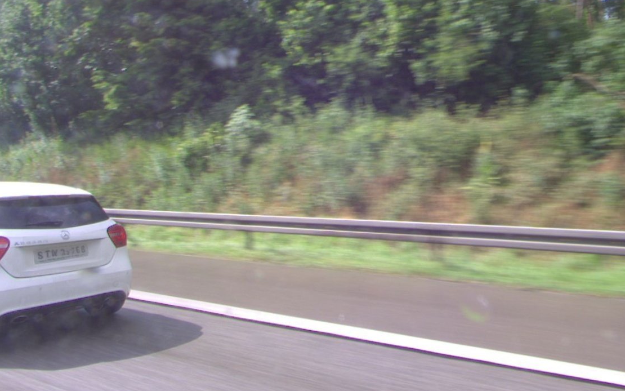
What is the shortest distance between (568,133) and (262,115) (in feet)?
36.3

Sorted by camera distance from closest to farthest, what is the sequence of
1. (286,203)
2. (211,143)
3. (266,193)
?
(286,203) → (266,193) → (211,143)

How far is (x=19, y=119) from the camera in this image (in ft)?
101

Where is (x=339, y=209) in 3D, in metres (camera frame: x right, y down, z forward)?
(0.66, 0.32, 13.34)

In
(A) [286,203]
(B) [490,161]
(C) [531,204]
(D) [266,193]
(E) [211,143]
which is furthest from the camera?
(E) [211,143]

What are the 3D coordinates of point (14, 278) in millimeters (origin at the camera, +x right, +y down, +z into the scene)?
(-2306, 617, 4555)

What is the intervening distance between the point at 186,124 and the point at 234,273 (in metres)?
14.3

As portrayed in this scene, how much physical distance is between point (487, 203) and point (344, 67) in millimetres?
6891

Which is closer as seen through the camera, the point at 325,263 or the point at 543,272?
the point at 543,272

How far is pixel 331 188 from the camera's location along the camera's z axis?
13980 mm

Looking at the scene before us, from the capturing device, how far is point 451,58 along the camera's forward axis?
1455 centimetres

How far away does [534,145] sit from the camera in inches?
466

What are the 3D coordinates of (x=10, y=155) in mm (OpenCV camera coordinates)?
(-13673, -1766, 26439)

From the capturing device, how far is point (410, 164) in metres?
13.3

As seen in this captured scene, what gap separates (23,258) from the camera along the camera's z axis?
182 inches

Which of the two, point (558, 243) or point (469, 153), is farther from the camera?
point (469, 153)

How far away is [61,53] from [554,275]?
76.7 ft

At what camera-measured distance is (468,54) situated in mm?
13255

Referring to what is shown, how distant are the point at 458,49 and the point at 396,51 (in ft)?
9.06

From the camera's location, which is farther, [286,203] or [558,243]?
[286,203]

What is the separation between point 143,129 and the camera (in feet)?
76.6

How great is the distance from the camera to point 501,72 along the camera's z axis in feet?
48.4

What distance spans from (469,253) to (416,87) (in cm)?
800
